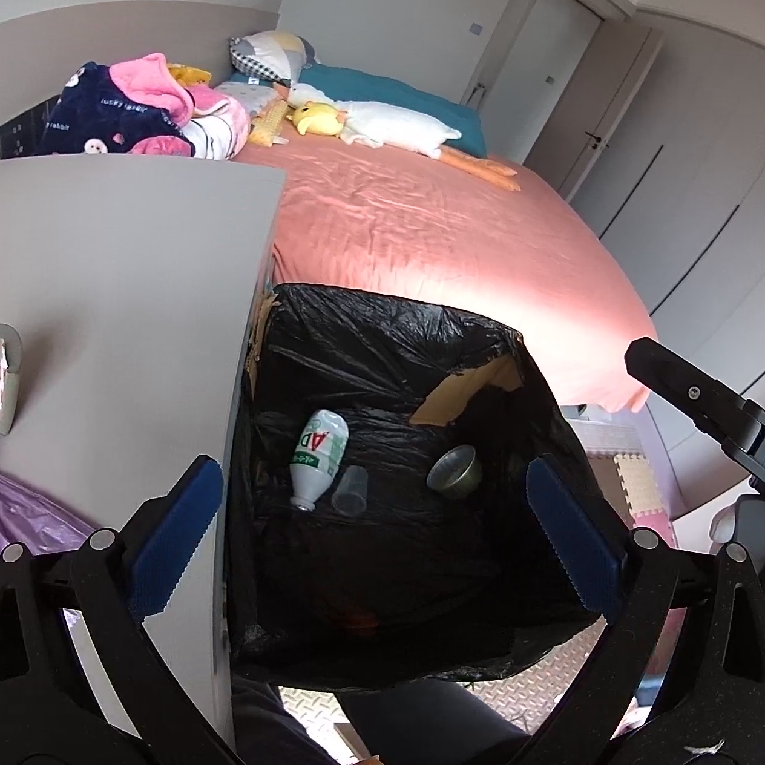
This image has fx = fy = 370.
- Width of the white plastic bottle @ column 317, row 457 please.
- roughly 6.1 cm
- Depth estimate for the small metal cup @ column 454, row 471, please.
- roughly 51.3 cm
- Wider than 12 cm? I mean the small metal cup @ column 454, row 471. Yes or no?
- no
- Of the white plastic bottle @ column 317, row 457 and the dim red plug @ column 361, row 616, which has the smaller depth?
- the dim red plug
- Can you estimate how far the small metal cup @ column 454, row 471 is from the black bag @ column 394, row 341?
- roughly 21.6 cm
- For the black bag @ column 394, row 341 and the grey desk @ column 102, row 281, which is farther from the camera?
- the black bag
